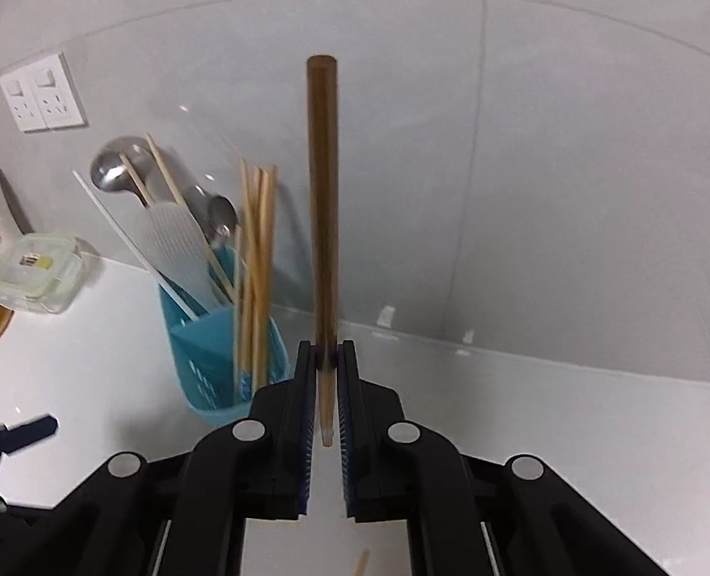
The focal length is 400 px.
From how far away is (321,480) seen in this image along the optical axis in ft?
1.105

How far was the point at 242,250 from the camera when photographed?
0.303 meters

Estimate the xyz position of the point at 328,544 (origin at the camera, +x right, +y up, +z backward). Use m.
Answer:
(-0.019, -0.226, -0.296)

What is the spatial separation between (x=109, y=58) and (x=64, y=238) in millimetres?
351

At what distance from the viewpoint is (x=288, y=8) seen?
20.8cm

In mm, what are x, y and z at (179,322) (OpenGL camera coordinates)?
(-154, -33, -325)

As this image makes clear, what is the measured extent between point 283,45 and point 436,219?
17.5 cm

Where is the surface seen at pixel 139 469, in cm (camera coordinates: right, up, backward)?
(-4.2, -3.7, -6.5)

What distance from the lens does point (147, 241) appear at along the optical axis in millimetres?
302

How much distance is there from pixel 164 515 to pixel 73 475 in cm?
40.5

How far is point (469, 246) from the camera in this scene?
31.8 cm

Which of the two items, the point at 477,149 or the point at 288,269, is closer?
the point at 477,149

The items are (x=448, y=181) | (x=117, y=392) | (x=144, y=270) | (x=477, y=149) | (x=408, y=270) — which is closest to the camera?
(x=477, y=149)

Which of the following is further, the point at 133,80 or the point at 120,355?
the point at 120,355

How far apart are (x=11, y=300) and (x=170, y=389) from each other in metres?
0.317

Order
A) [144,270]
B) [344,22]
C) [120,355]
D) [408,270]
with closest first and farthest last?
[344,22] < [408,270] < [120,355] < [144,270]

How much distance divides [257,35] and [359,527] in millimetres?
400

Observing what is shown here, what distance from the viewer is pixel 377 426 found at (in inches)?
3.46

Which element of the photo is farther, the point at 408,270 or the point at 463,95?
the point at 408,270

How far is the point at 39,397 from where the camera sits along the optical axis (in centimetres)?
38.4

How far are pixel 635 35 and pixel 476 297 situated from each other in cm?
26.2

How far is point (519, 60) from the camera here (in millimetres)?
195

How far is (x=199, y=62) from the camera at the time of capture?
254 mm
